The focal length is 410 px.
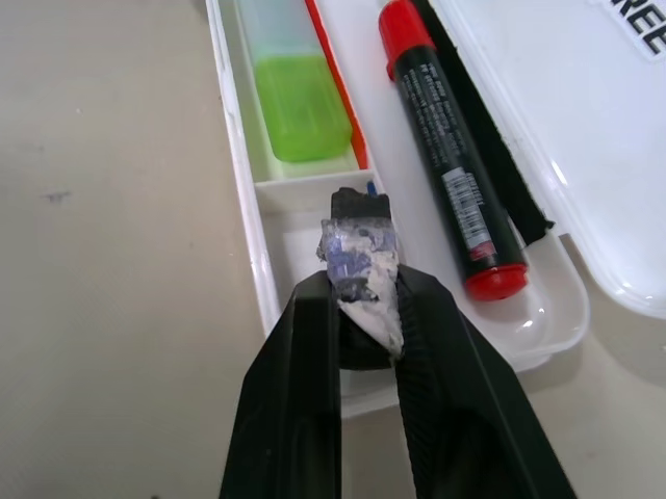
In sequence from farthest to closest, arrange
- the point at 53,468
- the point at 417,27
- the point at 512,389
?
the point at 417,27
the point at 53,468
the point at 512,389

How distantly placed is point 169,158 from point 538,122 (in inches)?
5.20

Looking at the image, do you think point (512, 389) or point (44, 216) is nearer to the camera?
point (512, 389)

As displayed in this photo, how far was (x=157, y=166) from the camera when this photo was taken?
0.144 m

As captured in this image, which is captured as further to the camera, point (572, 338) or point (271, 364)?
point (572, 338)

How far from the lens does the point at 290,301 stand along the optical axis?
0.078 m

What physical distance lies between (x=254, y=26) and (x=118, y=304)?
0.109m

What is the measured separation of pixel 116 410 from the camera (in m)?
0.108

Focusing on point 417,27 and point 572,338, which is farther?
point 417,27

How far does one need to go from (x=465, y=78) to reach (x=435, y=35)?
0.080 feet

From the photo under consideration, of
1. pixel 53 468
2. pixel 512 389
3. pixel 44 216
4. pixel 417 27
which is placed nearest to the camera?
pixel 512 389

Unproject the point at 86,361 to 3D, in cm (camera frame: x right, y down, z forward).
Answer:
(-6.7, 3.1, 11.3)

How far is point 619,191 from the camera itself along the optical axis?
0.417ft

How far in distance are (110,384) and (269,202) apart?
68mm

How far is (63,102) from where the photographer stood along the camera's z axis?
5.95 inches

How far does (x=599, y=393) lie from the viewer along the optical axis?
0.120 metres

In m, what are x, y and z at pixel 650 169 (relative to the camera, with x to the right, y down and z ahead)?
(0.097, -0.023, 0.122)

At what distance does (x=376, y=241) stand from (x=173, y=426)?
7.2 centimetres

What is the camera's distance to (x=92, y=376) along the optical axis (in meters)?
0.111

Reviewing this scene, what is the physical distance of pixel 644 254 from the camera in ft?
0.397

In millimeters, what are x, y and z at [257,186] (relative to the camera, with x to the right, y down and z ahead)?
(-21, -18, 124)

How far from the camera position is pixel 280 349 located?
0.069 metres
